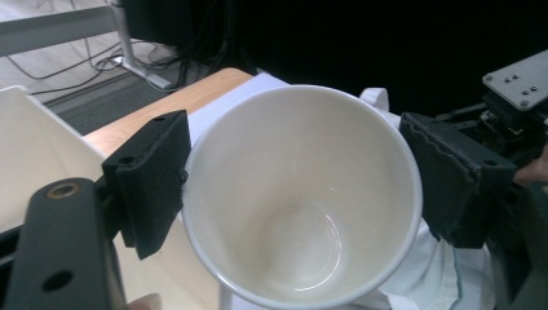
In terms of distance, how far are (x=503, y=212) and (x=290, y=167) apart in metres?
0.07

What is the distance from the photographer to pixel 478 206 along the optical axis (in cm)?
7.1

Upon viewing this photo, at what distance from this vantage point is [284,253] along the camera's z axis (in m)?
0.12

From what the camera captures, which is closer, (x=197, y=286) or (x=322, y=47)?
(x=197, y=286)

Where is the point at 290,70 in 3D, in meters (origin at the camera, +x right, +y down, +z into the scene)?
(0.093, -0.447, 1.486)

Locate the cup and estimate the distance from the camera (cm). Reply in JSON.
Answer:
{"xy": [304, 199], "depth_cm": 13.1}

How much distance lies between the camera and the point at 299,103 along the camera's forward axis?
0.352 ft

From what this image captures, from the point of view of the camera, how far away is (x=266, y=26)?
4.744 ft

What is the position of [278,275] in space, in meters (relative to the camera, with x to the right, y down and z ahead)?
(0.002, 0.048, 0.110)

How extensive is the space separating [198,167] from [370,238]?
2.63 inches

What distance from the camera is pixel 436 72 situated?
43.04 inches

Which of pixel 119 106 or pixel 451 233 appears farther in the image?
pixel 119 106

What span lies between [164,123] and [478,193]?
0.304 feet

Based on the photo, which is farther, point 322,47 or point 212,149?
point 322,47

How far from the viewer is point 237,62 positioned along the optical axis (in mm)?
1625

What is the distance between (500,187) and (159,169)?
0.09m

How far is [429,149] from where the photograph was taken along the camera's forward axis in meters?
0.09

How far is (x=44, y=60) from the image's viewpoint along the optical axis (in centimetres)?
173.4
